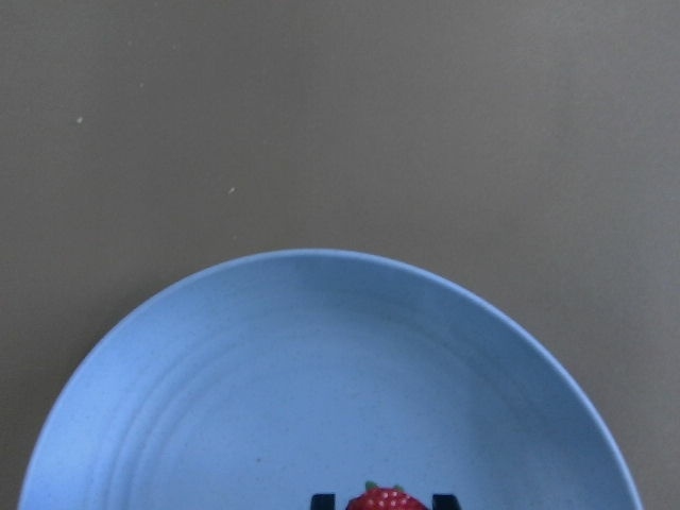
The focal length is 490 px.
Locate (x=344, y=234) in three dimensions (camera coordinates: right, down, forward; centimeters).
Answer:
(0.1, -0.8, 21.1)

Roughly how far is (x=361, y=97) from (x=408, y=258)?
0.248 ft

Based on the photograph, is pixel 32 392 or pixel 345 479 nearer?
pixel 345 479

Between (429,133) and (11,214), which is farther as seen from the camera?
(11,214)

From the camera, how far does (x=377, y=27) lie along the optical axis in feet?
0.731

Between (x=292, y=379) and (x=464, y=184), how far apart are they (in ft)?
0.357

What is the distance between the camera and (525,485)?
0.609 feet

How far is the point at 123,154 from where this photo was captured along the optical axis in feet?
0.763

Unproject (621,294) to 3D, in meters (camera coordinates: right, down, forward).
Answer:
(0.110, 0.016, 0.192)

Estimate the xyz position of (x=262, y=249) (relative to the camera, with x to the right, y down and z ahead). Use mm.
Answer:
(-34, -2, 216)

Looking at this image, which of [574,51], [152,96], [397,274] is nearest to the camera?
[397,274]

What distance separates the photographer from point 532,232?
0.200m

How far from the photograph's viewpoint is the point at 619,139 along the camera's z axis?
200mm

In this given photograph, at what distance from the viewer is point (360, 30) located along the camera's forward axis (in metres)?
0.224

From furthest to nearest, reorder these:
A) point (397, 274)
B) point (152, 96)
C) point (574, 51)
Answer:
1. point (152, 96)
2. point (574, 51)
3. point (397, 274)

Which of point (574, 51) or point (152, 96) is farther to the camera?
point (152, 96)

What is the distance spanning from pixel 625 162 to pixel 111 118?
23.1 centimetres

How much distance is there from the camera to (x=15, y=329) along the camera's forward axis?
0.228 metres

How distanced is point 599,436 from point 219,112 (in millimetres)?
205

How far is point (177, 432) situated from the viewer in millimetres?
205

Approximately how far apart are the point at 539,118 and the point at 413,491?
0.160m

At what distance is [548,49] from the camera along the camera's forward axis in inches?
8.26

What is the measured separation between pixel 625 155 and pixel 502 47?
69 mm
